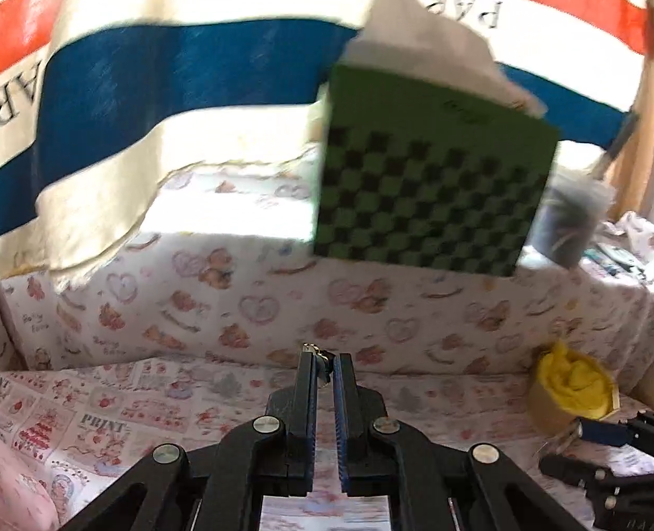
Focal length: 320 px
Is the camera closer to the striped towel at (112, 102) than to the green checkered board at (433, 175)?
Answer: yes
